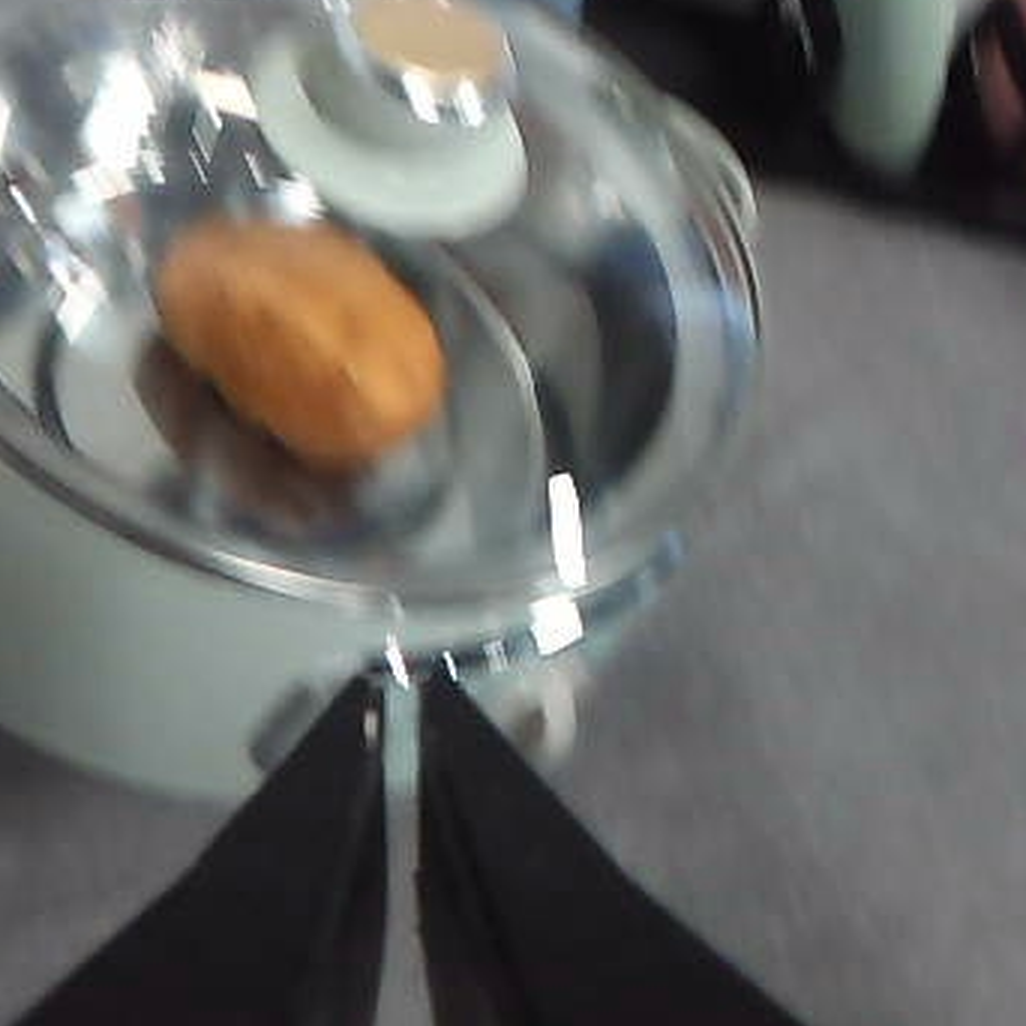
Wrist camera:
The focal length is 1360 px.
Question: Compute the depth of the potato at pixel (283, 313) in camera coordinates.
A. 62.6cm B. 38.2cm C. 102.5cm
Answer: B

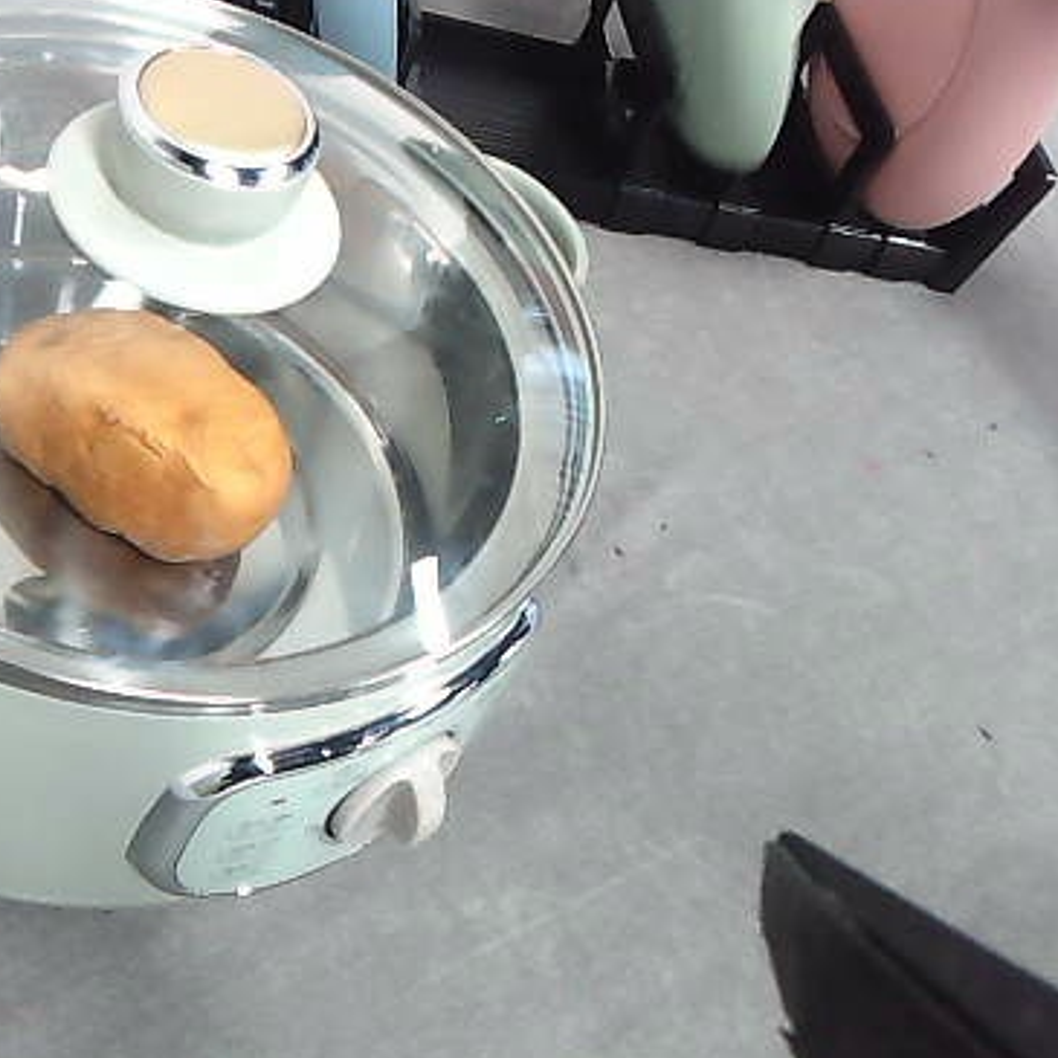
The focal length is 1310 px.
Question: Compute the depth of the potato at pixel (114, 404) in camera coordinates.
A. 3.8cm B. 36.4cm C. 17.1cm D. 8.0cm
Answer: B

